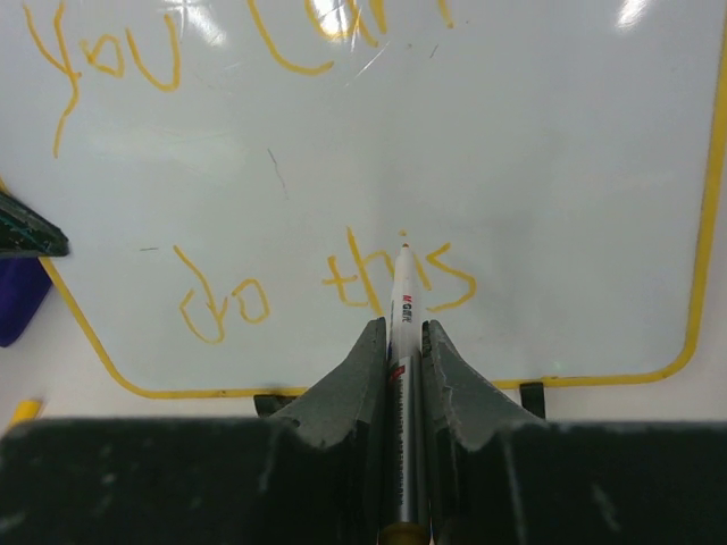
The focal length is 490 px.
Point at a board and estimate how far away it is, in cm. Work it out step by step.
Position in the image: (244, 141)
Endpoints: (19, 198), (717, 198)
Size in the image = 717 - 19 = 698 px
Actual size ~ 35.1 cm
Depth = focal length * actual size / size in the image = 490 * 35.1 / 698 = 24.6 cm
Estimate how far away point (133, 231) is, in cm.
26.7
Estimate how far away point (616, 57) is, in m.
0.185
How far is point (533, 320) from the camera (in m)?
0.258
